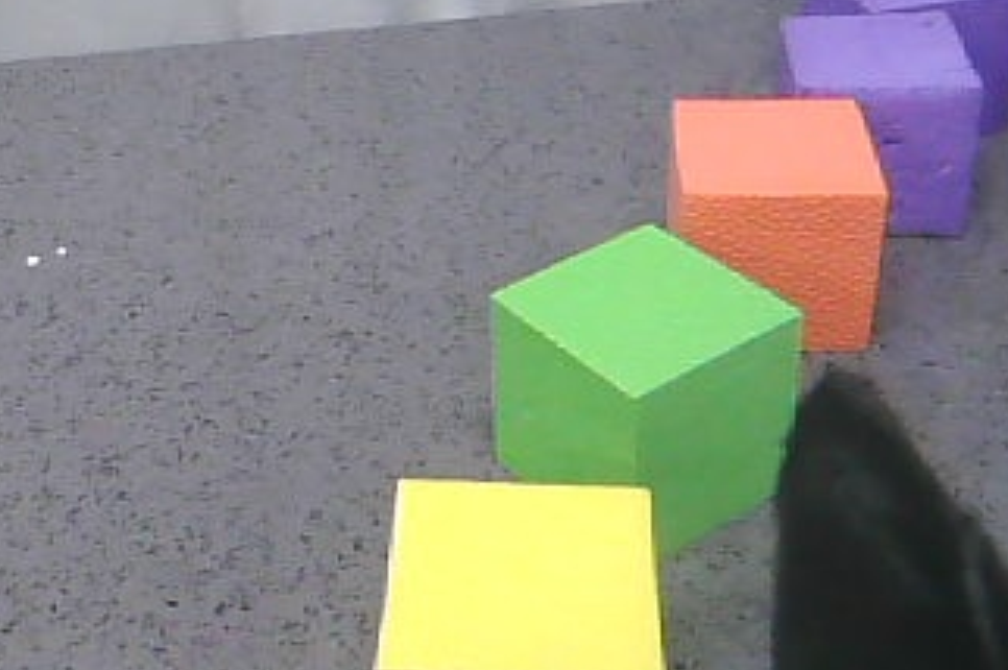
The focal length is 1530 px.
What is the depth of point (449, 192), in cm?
60.5
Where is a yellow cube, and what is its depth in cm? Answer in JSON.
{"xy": [518, 646], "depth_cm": 32.6}
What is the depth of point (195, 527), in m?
0.457
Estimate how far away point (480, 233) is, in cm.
57.7
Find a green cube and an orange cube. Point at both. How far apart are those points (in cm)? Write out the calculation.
Green cube: at (643, 358), depth ≈ 40.3 cm
Orange cube: at (774, 183), depth ≈ 47.0 cm
Gap across the image ≈ 7.3 cm
Depth gap = 47.0 - 40.3 = 6.7 cm
Straight-line distance = √(gap across the image² + depth gap²) = √(7.3² + 6.7²) = 9.9 cm
